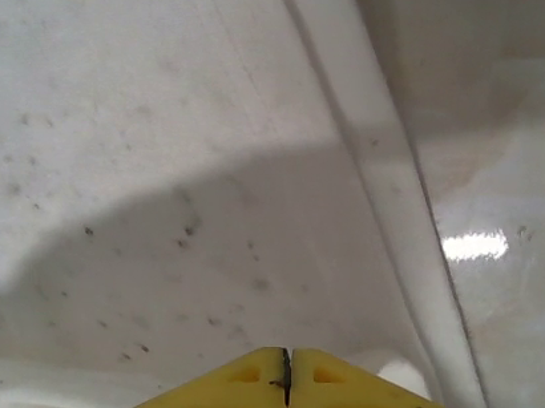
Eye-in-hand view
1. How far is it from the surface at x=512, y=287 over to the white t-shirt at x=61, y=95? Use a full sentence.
The real-world distance between the surface at x=512, y=287 and the white t-shirt at x=61, y=95 is approximately 0.122 meters.
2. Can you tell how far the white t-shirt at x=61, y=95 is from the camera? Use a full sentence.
Along the camera's viewing axis, the white t-shirt at x=61, y=95 is 0.137 meters out.
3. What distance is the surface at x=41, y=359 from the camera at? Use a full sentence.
The distance from the camera to the surface at x=41, y=359 is 0.208 meters.
